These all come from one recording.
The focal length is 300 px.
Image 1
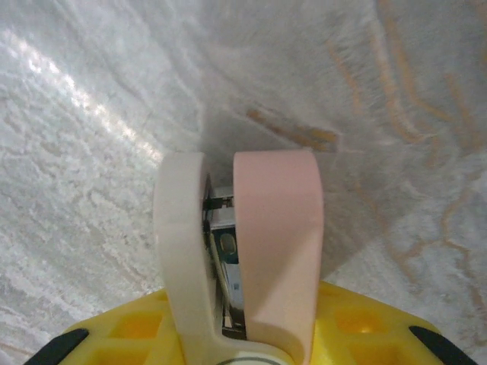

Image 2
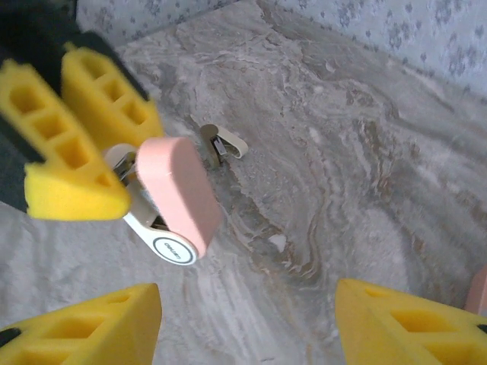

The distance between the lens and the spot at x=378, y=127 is 43.9 centimeters.
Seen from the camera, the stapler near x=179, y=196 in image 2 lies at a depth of 11.9 centimeters.
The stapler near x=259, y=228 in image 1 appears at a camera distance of 5.4 centimeters.
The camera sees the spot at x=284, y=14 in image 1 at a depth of 6.2 centimeters.
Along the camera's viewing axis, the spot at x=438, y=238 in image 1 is 8.6 centimeters out.
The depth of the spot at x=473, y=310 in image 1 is 9.7 centimeters.
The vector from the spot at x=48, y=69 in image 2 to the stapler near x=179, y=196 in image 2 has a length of 7.6 centimeters.
